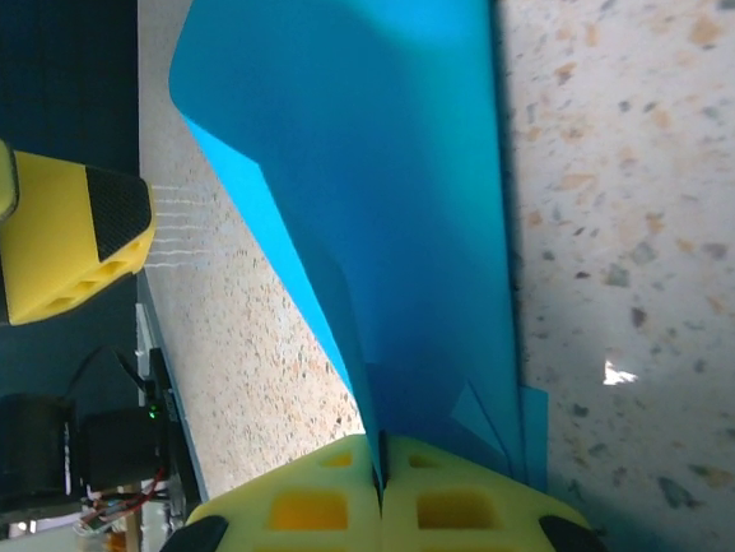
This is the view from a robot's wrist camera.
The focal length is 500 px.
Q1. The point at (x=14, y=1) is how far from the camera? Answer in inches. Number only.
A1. 20.4

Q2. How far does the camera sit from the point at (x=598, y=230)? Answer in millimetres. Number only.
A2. 66

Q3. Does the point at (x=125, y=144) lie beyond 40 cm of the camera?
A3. Yes

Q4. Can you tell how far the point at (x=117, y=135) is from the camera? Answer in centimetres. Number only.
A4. 60.1

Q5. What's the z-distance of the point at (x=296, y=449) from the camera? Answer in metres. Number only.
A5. 0.172

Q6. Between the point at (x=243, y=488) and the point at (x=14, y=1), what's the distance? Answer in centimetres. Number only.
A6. 65.0

